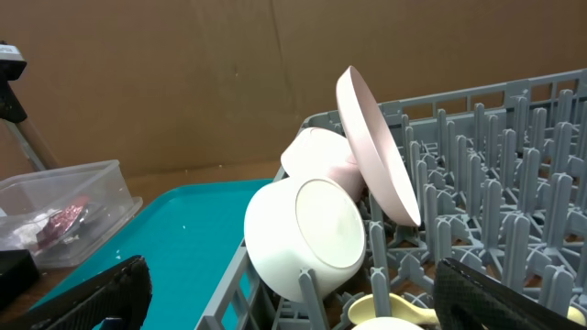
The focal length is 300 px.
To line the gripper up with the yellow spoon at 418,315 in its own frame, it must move 13.2 cm down.
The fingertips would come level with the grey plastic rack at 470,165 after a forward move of 21.8 cm.
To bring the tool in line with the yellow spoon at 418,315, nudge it right.
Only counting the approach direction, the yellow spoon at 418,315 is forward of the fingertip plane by 8.9 cm.
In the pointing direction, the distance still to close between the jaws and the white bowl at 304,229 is 12.2 cm.
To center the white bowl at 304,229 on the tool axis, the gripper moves 1.0 cm right and 7.5 cm down.
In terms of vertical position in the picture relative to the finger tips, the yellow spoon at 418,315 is further down.
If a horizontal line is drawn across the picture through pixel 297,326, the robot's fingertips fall above it.
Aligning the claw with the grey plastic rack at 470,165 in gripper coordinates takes 19.1 cm right and 6.2 cm down.
